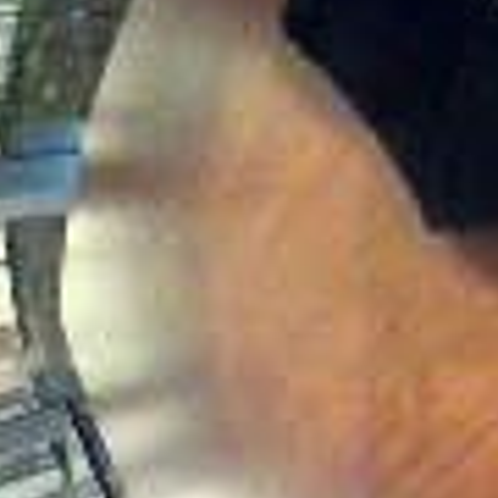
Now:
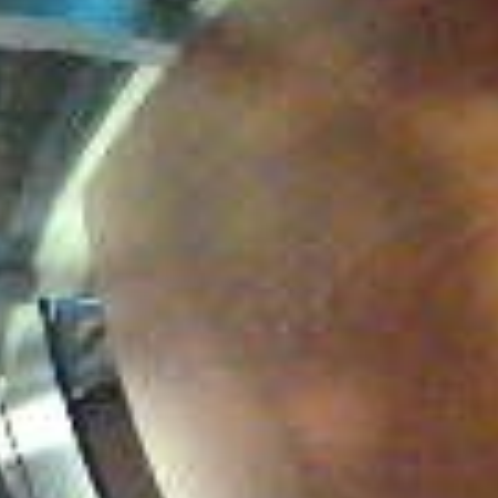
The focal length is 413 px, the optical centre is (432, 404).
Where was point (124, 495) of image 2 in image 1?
out of view
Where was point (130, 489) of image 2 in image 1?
out of view
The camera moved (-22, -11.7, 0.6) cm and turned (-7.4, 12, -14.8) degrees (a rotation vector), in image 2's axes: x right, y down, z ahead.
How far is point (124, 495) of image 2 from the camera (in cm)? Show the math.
Match in image 1: out of view, so can't triangulate
Depth ≈ 228.1 cm
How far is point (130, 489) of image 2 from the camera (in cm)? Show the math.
Match in image 1: out of view, so can't triangulate
Depth ≈ 222.1 cm
